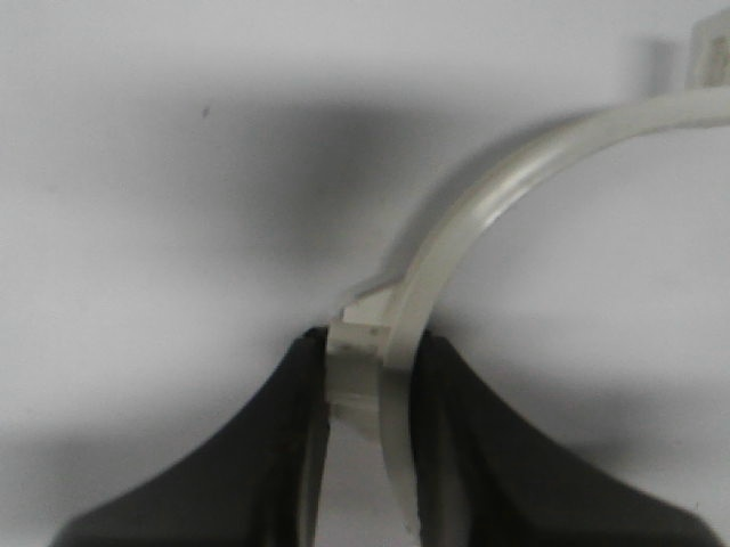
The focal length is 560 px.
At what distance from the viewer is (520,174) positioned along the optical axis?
11.1cm

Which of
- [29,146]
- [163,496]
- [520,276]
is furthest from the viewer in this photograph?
[520,276]

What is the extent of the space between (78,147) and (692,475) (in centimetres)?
16.4

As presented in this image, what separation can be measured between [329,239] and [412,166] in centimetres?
2.4

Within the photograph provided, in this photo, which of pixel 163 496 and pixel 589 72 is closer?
pixel 163 496

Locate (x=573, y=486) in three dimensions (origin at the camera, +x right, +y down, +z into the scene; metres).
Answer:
(0.025, 0.029, 0.068)

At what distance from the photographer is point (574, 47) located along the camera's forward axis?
124 millimetres

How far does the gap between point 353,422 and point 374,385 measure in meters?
0.015

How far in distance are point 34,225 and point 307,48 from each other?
0.211ft

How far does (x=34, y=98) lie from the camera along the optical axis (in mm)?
107

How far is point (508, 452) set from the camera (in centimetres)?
7.5

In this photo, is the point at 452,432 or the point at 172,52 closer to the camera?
the point at 452,432

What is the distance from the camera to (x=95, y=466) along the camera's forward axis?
0.117m

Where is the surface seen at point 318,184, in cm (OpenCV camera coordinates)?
(-1.0, -1.4, 11.9)

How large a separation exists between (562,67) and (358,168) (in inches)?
1.99

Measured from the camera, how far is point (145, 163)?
11.2cm

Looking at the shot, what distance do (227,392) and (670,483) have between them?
4.45 inches

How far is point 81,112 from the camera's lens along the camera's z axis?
0.358 feet

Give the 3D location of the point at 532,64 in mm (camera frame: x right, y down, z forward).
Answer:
(36, -40, 123)

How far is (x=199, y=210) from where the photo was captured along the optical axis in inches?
4.53

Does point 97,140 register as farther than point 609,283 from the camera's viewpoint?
No

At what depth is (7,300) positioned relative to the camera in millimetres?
111

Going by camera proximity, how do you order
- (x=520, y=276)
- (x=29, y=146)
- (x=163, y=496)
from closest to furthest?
(x=163, y=496)
(x=29, y=146)
(x=520, y=276)
